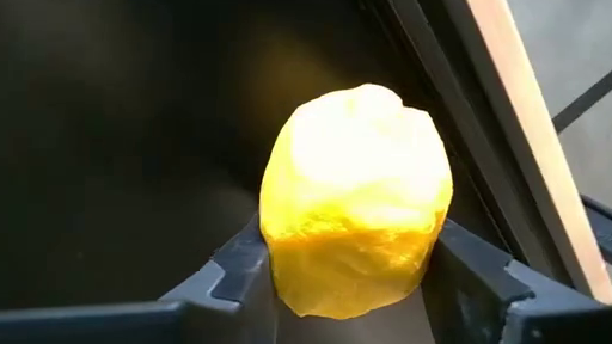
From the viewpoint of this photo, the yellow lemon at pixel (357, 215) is 76 millimeters away.
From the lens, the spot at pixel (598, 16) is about 1156 millimeters away.
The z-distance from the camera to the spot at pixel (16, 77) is 107 millimeters.
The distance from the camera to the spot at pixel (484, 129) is 149 millimeters.
